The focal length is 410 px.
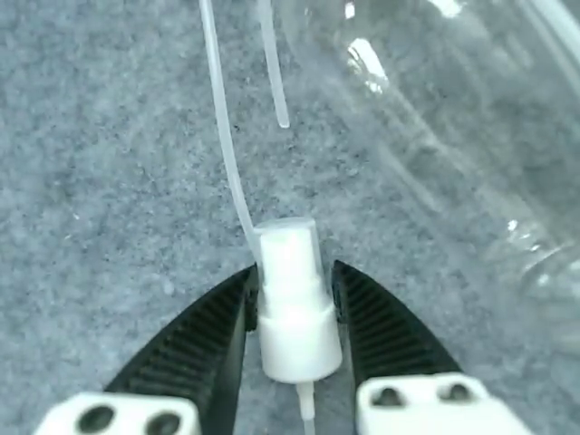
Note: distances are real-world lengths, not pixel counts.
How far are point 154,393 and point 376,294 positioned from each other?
5.7 centimetres

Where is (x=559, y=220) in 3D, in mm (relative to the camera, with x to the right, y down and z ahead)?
(70, 1, 106)

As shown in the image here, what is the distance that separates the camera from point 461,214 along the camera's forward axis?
111 mm

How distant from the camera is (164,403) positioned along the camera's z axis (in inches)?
2.94

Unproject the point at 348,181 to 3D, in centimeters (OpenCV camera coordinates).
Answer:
(1.6, -1.0, 11.5)

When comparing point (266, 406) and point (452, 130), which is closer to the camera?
point (452, 130)

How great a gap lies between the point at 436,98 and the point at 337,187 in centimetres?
3.5

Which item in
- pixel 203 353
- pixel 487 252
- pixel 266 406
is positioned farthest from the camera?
pixel 266 406

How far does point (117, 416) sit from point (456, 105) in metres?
0.10

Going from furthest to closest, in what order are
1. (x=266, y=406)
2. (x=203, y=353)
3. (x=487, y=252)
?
(x=266, y=406) > (x=487, y=252) > (x=203, y=353)

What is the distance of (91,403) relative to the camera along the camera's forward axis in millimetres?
74

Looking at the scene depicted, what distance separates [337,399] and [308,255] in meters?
0.05

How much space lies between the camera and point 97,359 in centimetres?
14.2

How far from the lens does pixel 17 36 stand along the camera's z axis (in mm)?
128

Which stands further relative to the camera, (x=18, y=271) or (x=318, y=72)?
(x=18, y=271)

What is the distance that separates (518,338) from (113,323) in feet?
0.41

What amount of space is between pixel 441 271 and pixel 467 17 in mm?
66

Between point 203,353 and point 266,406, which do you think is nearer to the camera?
point 203,353

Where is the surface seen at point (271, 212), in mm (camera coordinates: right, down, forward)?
(-6, -1, 121)

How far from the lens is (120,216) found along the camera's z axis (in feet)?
0.43

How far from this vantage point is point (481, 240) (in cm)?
11.1

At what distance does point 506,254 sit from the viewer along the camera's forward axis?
0.11 meters

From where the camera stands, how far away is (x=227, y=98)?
118 millimetres
